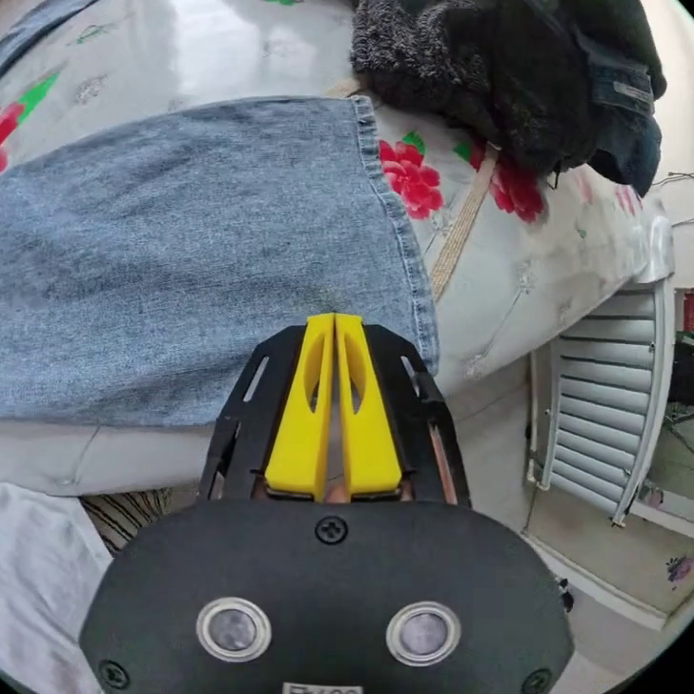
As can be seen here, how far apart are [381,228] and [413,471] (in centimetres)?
16.1

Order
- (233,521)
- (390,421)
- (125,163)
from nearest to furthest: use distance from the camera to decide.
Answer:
1. (233,521)
2. (390,421)
3. (125,163)

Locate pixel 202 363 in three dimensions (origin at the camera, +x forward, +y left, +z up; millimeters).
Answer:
(143, 84, -11)

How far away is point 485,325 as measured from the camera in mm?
232

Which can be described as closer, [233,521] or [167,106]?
[233,521]

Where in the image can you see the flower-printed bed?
(244, 47)

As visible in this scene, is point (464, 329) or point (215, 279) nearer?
point (215, 279)

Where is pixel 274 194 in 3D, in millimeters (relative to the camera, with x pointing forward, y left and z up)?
(152, 46, 98)

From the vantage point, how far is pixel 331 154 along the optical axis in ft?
0.544

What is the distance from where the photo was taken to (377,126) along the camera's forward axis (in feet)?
0.611

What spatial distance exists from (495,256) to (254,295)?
0.733 ft

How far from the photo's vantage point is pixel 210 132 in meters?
0.133

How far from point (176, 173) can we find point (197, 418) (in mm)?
162

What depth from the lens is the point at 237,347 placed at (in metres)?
0.148

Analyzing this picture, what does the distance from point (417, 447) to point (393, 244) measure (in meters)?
0.150

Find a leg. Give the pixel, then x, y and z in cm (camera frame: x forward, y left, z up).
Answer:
[150, 257], at (12.6, 11.6, 5.1)

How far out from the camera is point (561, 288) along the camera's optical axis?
0.915ft

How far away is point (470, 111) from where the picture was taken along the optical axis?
17.9 cm

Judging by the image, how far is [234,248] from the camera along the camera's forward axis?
142 mm
